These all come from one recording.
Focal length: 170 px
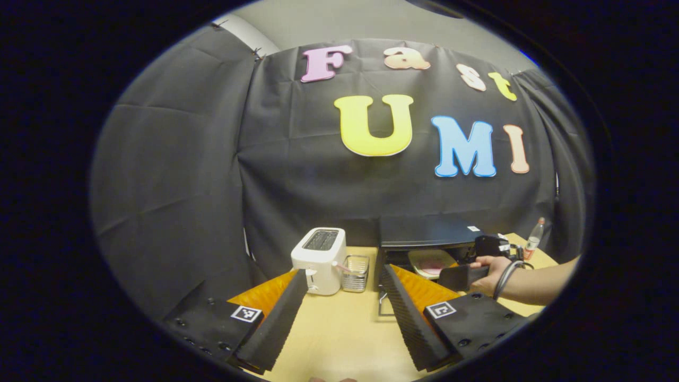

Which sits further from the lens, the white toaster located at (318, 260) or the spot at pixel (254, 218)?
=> The spot at pixel (254, 218)
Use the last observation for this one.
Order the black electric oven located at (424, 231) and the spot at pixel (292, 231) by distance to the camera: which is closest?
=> The black electric oven located at (424, 231)
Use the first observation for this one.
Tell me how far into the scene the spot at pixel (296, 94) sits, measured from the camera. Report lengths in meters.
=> 0.692 meters
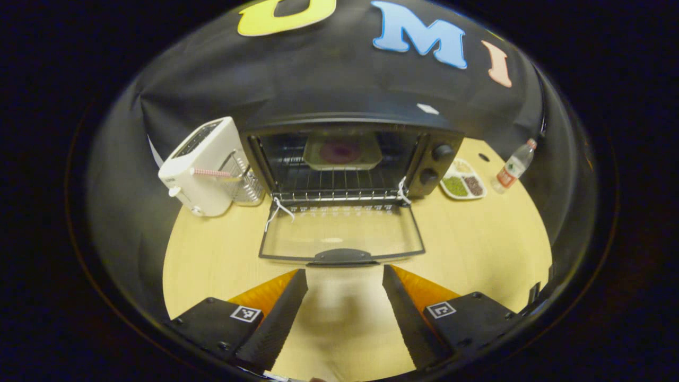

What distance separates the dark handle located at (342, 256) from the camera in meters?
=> 0.259 meters
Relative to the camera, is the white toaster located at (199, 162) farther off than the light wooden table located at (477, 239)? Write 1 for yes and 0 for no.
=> 0
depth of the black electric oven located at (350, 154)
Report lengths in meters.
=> 0.359 meters
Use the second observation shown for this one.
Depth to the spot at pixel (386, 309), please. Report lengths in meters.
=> 0.211 meters
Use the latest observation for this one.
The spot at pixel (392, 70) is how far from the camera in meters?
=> 0.362 meters
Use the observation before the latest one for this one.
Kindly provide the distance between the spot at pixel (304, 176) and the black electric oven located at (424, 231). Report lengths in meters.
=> 0.551 meters
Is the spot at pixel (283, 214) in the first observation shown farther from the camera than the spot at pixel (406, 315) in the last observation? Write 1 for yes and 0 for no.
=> 1
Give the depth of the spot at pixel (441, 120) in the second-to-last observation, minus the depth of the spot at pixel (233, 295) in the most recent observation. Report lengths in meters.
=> 0.374 meters
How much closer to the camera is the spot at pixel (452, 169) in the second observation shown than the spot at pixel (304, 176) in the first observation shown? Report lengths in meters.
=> 0.341 meters
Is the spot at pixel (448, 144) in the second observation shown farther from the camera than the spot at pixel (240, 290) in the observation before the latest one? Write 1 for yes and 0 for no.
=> 0
